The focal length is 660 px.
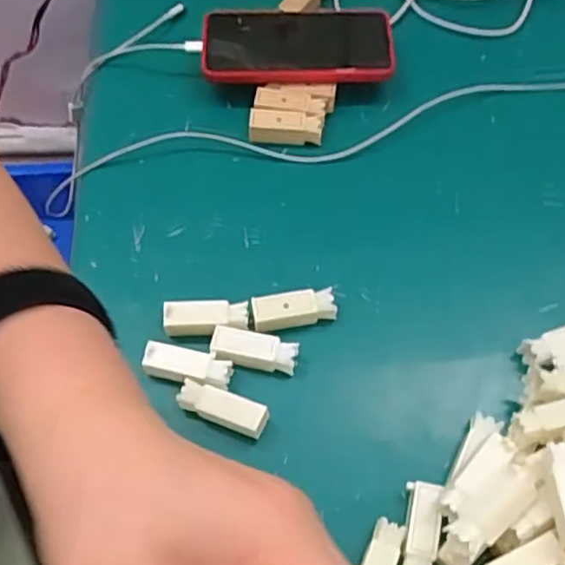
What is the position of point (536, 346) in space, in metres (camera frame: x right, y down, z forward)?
(0.183, 0.048, 0.470)

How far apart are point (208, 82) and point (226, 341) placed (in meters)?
0.265

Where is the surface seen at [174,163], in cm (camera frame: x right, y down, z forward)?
(-9.3, -9.8, 57.9)

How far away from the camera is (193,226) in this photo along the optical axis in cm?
54.7

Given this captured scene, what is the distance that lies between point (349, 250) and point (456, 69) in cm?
21.1

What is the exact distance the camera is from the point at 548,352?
46.6 cm

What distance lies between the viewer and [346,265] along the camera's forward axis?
0.523 m

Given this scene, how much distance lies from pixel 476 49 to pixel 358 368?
0.345 meters

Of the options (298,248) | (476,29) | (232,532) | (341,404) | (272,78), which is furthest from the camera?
(476,29)

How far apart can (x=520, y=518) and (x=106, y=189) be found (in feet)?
1.348

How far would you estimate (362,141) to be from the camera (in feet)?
1.913

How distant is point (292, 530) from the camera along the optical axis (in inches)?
6.51

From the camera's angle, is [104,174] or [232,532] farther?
[104,174]

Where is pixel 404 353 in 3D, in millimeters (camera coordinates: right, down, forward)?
(92, 56, 492)

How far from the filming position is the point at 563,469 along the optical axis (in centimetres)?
38.3

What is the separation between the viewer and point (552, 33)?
2.152 feet

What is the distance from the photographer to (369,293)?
0.513m

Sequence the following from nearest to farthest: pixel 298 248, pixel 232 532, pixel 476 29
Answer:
pixel 232 532
pixel 298 248
pixel 476 29

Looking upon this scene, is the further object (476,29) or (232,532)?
(476,29)

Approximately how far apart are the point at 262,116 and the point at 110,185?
14.2 centimetres

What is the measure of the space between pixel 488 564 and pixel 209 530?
0.283m

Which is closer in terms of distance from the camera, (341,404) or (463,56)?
(341,404)

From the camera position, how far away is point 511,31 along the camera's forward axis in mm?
662
